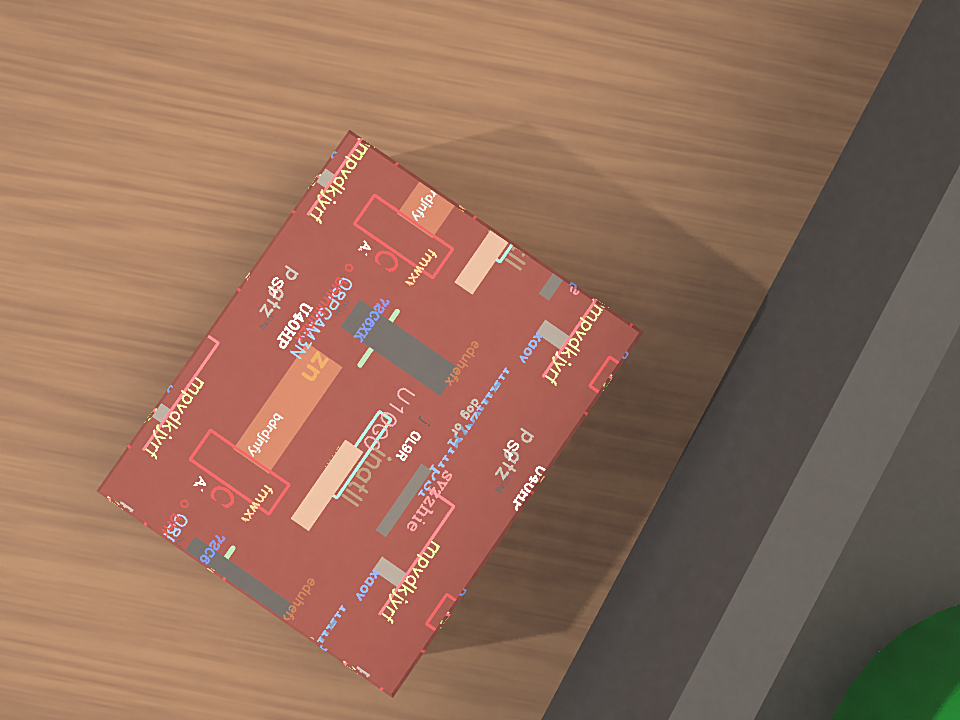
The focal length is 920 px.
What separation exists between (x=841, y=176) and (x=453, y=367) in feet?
0.324

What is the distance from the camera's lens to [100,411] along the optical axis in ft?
0.712

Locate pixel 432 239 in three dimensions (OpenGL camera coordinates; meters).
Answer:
(-0.010, 0.025, -0.189)

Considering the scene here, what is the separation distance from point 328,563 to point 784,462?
92 mm

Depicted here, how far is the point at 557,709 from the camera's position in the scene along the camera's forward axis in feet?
0.675

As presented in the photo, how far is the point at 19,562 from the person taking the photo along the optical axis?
0.216 meters

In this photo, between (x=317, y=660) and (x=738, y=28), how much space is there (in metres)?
0.180

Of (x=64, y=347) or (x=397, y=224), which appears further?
(x=64, y=347)

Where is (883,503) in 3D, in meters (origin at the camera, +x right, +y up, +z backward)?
(0.094, -0.033, -0.213)

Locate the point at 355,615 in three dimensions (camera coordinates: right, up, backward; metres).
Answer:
(-0.025, -0.052, -0.187)

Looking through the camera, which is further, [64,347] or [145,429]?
[64,347]

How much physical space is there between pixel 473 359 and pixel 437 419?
14 mm

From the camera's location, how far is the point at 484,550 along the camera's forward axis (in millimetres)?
188

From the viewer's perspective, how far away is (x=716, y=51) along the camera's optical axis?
220 millimetres

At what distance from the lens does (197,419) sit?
7.41 inches

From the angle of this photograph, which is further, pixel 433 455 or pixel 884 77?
pixel 884 77

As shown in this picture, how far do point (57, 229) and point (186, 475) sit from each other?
0.243 feet

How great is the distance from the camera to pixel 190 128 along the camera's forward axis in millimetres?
219

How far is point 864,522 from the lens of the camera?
0.213 meters

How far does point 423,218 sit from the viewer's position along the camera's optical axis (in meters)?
0.190
